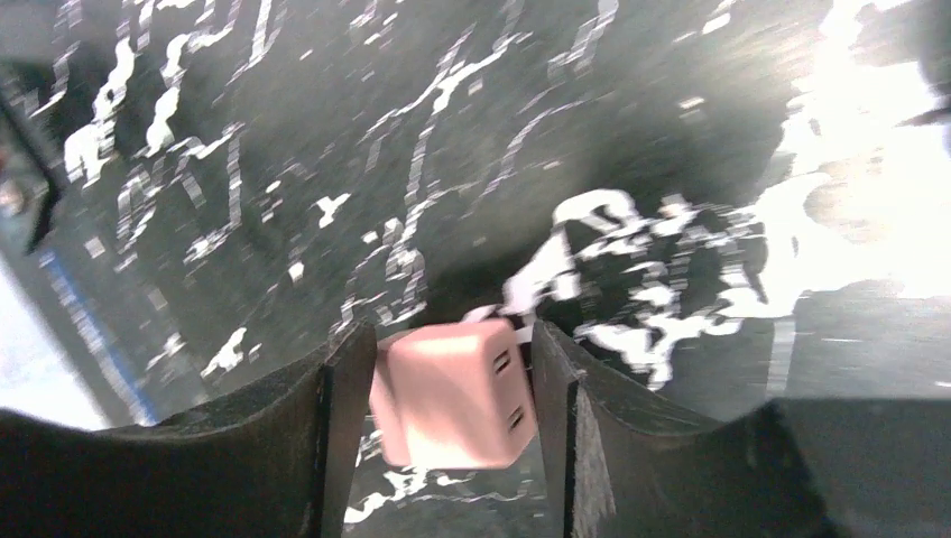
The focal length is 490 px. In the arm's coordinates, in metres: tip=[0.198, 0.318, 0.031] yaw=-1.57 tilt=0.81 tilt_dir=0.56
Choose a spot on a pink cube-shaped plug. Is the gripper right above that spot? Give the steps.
Pink cube-shaped plug: at (454, 393)
Spot straight below the gripper: (450, 331)
Error right in the picture ~ 0.007 m
Error up in the picture ~ -0.015 m
Picture right, in the arm's axes = (cos(yaw), sin(yaw)) = (cos(-1.57), sin(-1.57)) = (0.001, -1.000)
Picture up, in the arm's axes = (-sin(yaw), cos(yaw)) = (1.000, 0.001)
Move = error right * picture right + error up * picture up = 0.007 * (0.001, -1.000) + (-0.015) * (1.000, 0.001) = (-0.015, -0.007) m
Target = tip + move = (0.198, 0.318) + (-0.015, -0.007) = (0.183, 0.311) m
Length of the move = sqrt((-0.015)**2 + (-0.007)**2) = 0.017 m
Lined up (within 0.02 m)? 0.017 < 0.02, so yes
